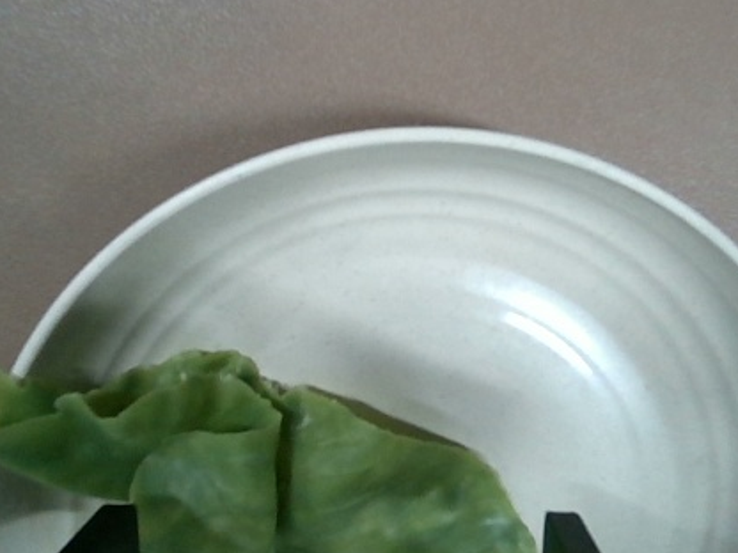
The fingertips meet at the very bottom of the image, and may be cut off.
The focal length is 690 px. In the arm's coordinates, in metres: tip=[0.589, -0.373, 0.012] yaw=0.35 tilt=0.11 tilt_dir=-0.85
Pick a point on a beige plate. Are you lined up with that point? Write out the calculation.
Beige plate: pixel (611, 332)
Where the gripper would land: (342, 543)
Gap right in the image ~ 0.066 m
Gap up in the image ~ 0.048 m
Image right, in the arm's axes = (cos(yaw), sin(yaw)) = (cos(0.35), sin(0.35)) = (0.939, 0.343)
Image up, in the arm's axes = (-sin(yaw), cos(yaw)) = (-0.343, 0.939)
Move = gap right * image right + gap up * image up = 0.066 * (0.939, 0.343) + 0.048 * (-0.343, 0.939) = (0.046, 0.068) m
Goal = tip + move = (0.589, -0.373) + (0.046, 0.068) = (0.635, -0.305) m
Length of the move = sqrt(0.046**2 + 0.068**2) = 0.082 m
Lined up (within 0.02 m)? 0.082 >= 0.02, so no
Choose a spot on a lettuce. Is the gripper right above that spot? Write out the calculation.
Lettuce: pixel (293, 532)
Where the gripper would land: (342, 543)
Gap right in the image ~ -0.011 m
Gap up in the image ~ 0.008 m
Image right, in the arm's axes = (cos(yaw), sin(yaw)) = (cos(0.35), sin(0.35)) = (0.939, 0.343)
Image up, in the arm's axes = (-sin(yaw), cos(yaw)) = (-0.343, 0.939)
Move = gap right * image right + gap up * image up = -0.011 * (0.939, 0.343) + 0.008 * (-0.343, 0.939) = (-0.013, 0.004) m
Goal = tip + move = (0.589, -0.373) + (-0.013, 0.004) = (0.576, -0.369) m
Length of the move = sqrt((-0.013)**2 + 0.004**2) = 0.014 m
Lined up (within 0.02 m)? 0.014 < 0.02, so yes
